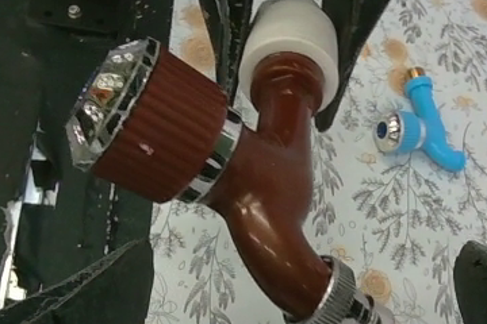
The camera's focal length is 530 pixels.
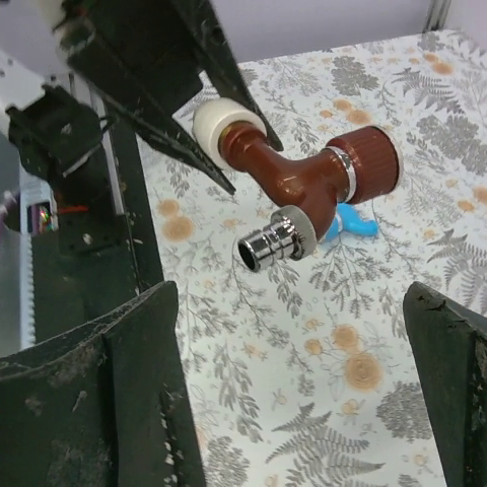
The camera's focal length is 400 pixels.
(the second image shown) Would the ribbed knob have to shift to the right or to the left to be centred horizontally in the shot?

left

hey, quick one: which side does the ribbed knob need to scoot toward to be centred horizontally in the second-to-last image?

right

